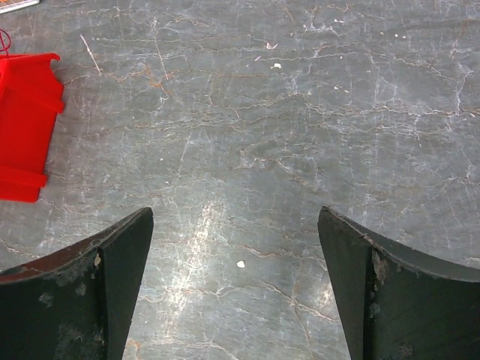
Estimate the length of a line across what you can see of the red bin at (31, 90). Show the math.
Real size ≈ 15.8 cm
Edge pixels: (31, 55), (31, 202)
Size in the image = 202 − 55 = 147 px
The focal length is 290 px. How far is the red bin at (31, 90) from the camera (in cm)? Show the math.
Distance from the camera = focal length × real size ÷ size in the image = 290 × 15.8 ÷ 147 = 31.2 cm
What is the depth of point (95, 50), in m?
0.355
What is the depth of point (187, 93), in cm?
31.8
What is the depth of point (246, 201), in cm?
28.4
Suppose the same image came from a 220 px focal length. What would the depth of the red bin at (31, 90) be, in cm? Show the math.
Distance from the camera = focal length × real size ÷ size in the image = 220 × 15.8 ÷ 147 = 23.6 cm
